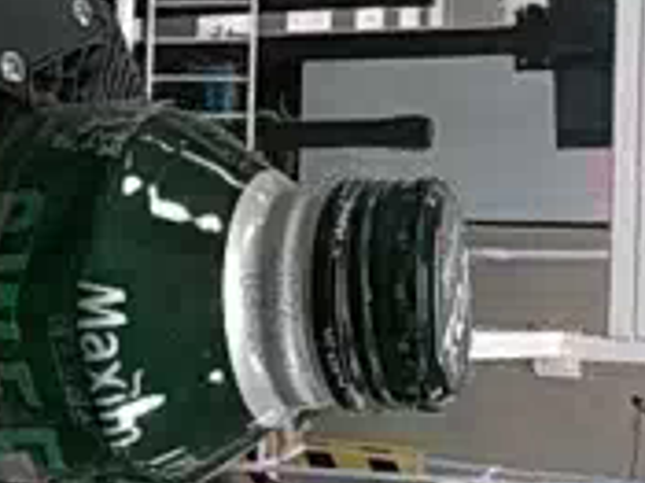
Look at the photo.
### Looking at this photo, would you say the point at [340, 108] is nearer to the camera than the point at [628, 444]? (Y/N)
N

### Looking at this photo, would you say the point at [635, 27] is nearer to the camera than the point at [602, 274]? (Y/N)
Y

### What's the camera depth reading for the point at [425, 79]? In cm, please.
224 centimetres

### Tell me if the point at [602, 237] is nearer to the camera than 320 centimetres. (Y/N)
Y

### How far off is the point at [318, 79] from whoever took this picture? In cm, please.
234 centimetres

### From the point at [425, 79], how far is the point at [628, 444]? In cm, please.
113 centimetres

